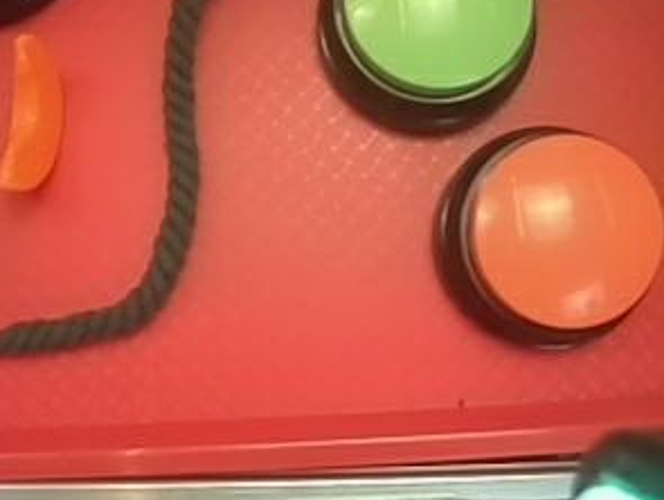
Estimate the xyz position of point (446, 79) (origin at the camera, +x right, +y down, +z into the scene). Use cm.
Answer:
(4.5, -6.7, 29.6)

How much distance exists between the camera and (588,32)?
1.102 ft

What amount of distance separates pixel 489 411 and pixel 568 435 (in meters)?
0.03

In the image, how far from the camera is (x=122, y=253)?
0.32 meters

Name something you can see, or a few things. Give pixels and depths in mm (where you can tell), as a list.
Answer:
- red plastic tray (298,397): 314 mm
- long dark green twisted rope (174,127)
- pale green dome button (435,10): 297 mm

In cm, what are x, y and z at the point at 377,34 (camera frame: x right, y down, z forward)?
(1.8, -8.5, 29.6)

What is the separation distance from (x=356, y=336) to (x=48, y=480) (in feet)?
0.47

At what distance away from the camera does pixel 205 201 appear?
0.32 m

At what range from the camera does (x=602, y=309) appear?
291 millimetres

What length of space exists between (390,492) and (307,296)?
0.293 ft

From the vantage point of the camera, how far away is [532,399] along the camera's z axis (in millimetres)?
318

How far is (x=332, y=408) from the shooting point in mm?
315

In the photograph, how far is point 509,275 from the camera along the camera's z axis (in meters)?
0.29

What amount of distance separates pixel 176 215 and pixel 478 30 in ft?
0.47

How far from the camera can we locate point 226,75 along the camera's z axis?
0.33 metres
